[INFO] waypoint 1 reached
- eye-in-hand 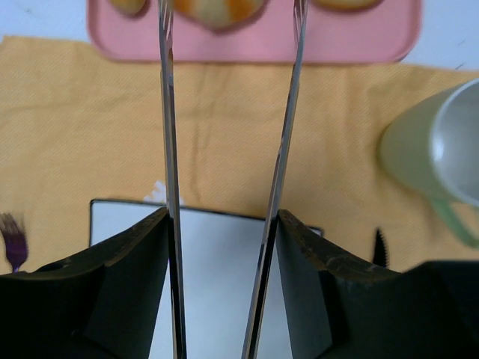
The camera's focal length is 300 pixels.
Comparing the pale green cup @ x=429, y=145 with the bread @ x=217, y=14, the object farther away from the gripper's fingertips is the bread.
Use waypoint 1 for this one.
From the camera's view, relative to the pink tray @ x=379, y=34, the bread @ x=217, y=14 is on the left.
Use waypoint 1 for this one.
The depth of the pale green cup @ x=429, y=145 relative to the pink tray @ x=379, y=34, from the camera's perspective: closer.
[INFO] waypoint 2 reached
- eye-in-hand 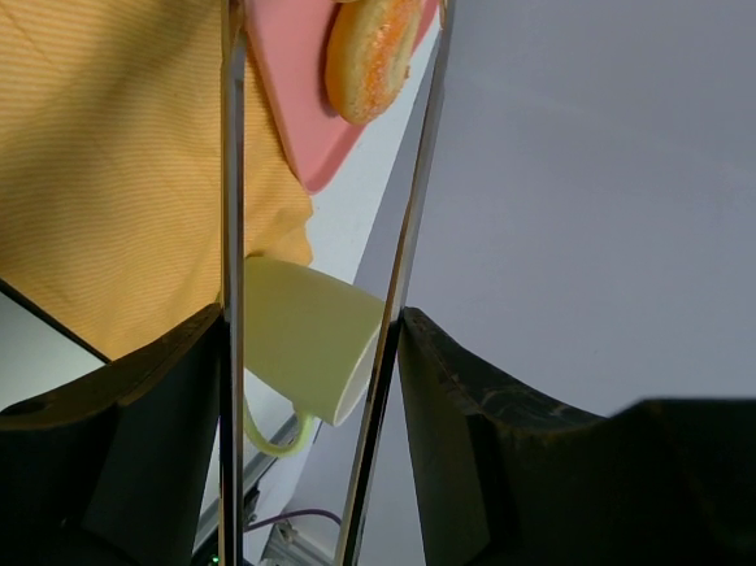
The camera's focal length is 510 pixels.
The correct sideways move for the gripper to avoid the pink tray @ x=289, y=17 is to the right.
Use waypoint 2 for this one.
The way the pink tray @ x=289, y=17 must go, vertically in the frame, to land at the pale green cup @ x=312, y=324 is down.
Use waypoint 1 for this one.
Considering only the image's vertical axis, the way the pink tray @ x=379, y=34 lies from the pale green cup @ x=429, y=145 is up.
